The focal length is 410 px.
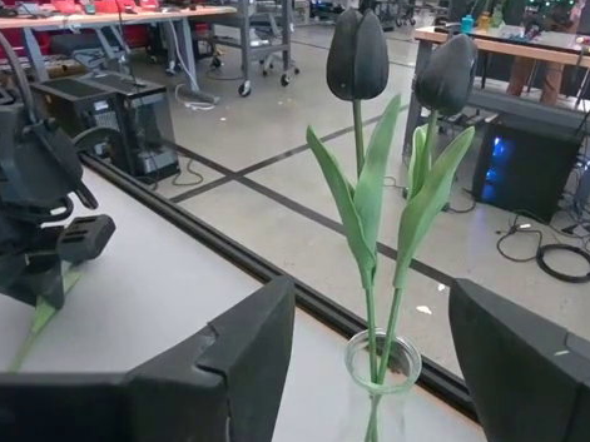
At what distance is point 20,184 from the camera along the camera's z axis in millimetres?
331

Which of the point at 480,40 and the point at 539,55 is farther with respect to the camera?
the point at 480,40

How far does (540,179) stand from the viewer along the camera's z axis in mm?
2016

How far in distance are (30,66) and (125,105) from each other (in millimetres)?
1191

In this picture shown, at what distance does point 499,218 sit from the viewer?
213.9cm

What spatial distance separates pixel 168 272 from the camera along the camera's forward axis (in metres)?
0.516

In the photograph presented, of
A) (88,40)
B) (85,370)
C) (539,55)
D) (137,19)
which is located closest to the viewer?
(85,370)

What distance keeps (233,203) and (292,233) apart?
0.424 meters

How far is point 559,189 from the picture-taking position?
1.984 m

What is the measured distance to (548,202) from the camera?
2.048 metres

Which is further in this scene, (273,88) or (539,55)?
(273,88)

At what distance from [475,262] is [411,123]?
4.037 ft

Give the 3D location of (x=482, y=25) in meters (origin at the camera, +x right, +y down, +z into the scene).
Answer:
(1.138, -1.185, 2.331)

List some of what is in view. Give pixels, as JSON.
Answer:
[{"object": "clear glass vase", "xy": [382, 363]}]

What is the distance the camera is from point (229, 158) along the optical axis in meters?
2.734

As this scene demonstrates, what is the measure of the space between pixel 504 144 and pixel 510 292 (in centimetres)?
83.6

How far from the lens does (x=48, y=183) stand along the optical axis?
0.351m

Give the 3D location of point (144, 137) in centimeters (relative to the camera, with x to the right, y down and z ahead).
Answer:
(-83.7, -47.3, 237.6)
